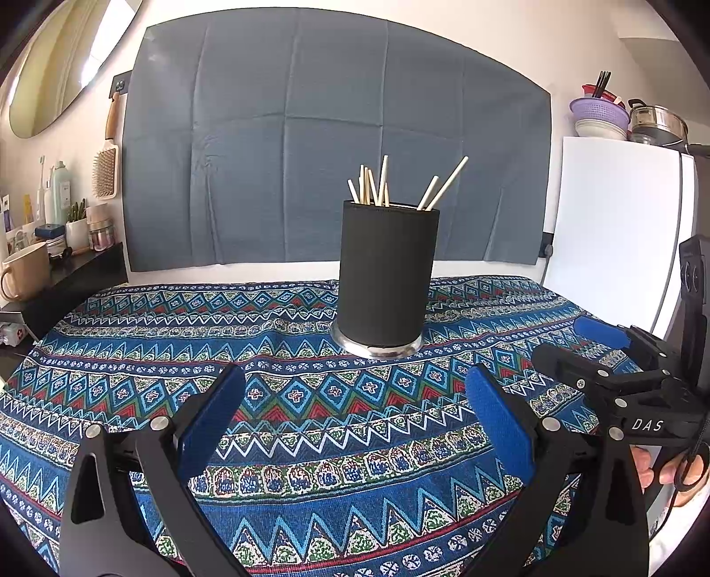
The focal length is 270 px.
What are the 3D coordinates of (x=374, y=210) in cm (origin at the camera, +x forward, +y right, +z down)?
(25.1, 1.9, -7.5)

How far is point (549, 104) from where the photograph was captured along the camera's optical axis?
570mm

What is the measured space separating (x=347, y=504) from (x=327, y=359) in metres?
0.168

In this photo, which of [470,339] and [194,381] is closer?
[194,381]

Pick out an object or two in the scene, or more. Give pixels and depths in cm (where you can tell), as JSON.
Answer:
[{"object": "patterned blue tablecloth", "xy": [311, 422], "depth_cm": 20.6}, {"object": "dark shelf", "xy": [76, 271]}, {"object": "black cylindrical utensil holder", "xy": [385, 275], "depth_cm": 27.2}, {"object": "beige mug", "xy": [27, 271]}, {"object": "grey cloth", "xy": [337, 142], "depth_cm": 50.4}, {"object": "white fridge", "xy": [621, 231]}]

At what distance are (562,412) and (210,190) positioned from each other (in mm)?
671

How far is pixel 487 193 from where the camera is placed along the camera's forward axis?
2.084ft

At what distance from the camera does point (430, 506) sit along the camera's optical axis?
0.445 feet

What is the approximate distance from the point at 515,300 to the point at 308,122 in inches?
21.70

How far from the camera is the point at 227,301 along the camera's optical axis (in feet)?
1.301

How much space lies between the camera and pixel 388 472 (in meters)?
0.164

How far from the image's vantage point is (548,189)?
2.263 ft

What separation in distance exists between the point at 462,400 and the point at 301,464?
0.535ft

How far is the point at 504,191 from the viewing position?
0.647 metres

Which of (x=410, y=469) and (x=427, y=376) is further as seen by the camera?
(x=427, y=376)

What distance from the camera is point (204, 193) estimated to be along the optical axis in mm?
474

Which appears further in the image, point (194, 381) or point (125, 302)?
point (125, 302)

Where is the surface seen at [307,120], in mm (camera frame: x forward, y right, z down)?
(470, -95, -341)
